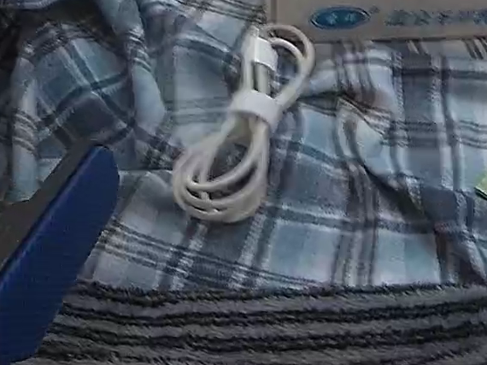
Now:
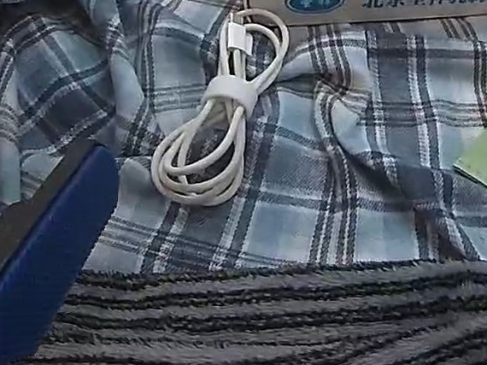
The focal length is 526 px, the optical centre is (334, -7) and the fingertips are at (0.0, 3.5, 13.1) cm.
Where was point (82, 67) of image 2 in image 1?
[102, 76]
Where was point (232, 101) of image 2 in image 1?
[255, 117]
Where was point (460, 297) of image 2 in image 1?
[482, 322]
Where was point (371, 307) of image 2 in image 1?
[394, 330]
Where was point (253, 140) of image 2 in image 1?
[276, 157]
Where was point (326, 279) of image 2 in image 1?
[350, 302]
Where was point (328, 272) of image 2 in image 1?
[352, 294]
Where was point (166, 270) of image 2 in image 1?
[185, 287]
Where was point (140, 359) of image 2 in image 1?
out of view
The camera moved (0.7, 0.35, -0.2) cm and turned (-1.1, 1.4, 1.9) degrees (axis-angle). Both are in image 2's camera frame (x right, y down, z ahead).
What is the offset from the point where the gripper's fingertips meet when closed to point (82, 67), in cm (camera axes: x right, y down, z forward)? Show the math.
In image 1: (102, 76)
Lens distortion: too large to triangulate
Estimated depth ≈ 23.9 cm
Right of the camera ≈ -12.5 cm
Down from the camera ≈ 3.7 cm
Offset = (right, down, depth) - fingertips = (-12.5, 3.7, 23.9) - (0.0, 3.5, 13.1) = (-12.5, 0.2, 10.8) cm
Between the fingers? no
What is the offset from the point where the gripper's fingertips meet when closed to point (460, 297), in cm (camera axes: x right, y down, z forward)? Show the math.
In image 1: (482, 322)
Lens distortion: too large to triangulate
Estimated depth ≈ 14.0 cm
Right of the camera ≈ 3.9 cm
Down from the camera ≈ 9.4 cm
Offset = (right, down, depth) - fingertips = (3.9, 9.4, 14.0) - (0.0, 3.5, 13.1) = (3.9, 5.9, 0.9) cm
Between the fingers? no
